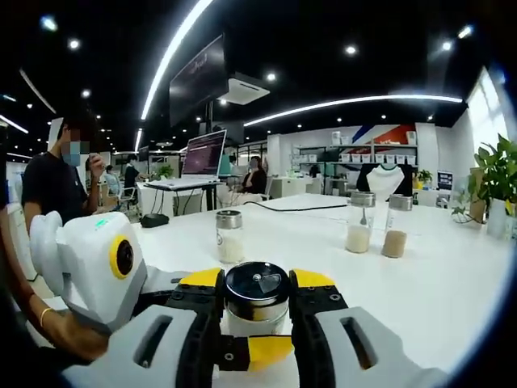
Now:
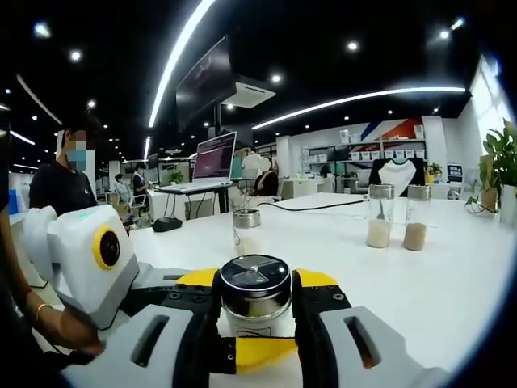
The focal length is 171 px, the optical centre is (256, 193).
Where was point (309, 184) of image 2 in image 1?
[298, 184]
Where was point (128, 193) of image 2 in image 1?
[117, 185]
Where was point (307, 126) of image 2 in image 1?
[299, 125]
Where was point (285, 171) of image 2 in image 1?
[274, 169]
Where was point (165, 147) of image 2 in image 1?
[156, 140]
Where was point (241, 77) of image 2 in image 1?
[237, 73]
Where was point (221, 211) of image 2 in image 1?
[208, 208]
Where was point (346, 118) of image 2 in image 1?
[339, 120]
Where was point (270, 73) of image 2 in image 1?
[265, 72]
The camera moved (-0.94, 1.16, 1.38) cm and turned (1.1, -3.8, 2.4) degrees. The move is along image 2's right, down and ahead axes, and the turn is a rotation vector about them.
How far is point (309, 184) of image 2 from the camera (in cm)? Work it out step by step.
Same point in image 1: (298, 184)
Lens distortion: small
Without the rotation = (298, 184) rotated by (-1.1, 3.8, -2.4) degrees = (310, 185)
Disparity in x = 310 - 309 = 1 px, too small to triangulate
Depth ≈ 349.6 cm
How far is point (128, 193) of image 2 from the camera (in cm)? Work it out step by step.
Same point in image 1: (117, 185)
Lens distortion: too large to triangulate
Depth ≈ 290.0 cm
